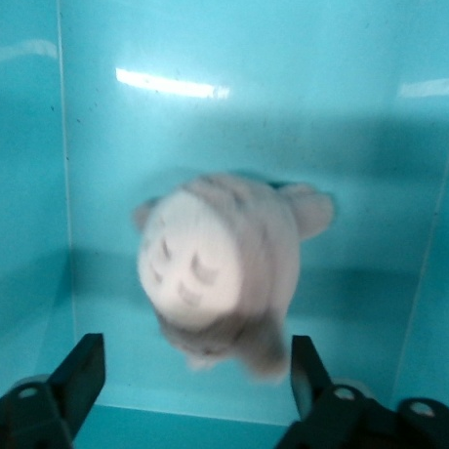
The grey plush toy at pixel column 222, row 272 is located 4.3 centimeters from the end effector's fingertips.
